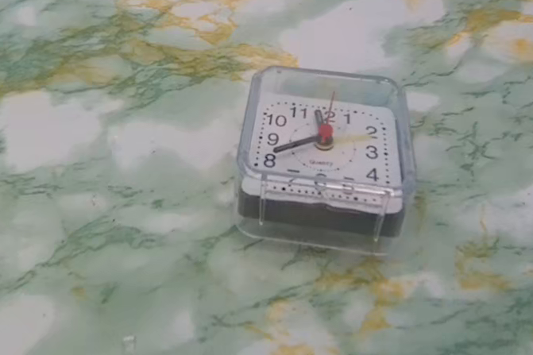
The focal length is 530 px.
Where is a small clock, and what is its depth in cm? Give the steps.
Position in the image: (322, 160)
Edge pixels: (239, 147), (414, 169)
Size in the image = sqrt((414 - 239)^2 + (169 - 147)^2) = 176 px
Real size ≈ 5.9 cm
Distance = focal length * real size / size in the image = 530 * 5.9 / 176 = 17.8 cm
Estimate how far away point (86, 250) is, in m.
0.189
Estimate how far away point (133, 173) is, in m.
0.210
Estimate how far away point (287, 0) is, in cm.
28.0
